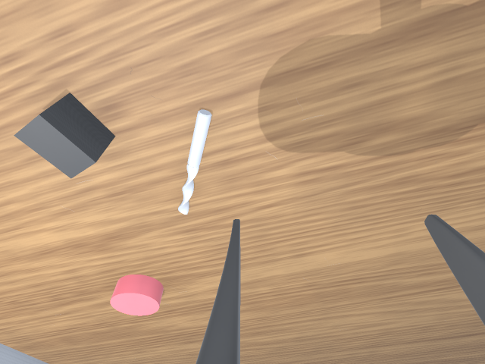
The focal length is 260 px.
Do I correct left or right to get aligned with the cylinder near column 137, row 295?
left
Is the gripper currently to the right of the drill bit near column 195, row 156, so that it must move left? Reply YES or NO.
YES
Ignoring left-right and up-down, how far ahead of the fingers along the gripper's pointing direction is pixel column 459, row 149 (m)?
0.109 m
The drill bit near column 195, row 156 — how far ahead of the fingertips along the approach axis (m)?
0.095 m
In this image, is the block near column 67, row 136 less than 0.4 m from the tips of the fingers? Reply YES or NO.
YES
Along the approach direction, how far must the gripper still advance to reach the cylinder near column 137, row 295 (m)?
0.083 m
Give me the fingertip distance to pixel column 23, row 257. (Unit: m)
0.359 m
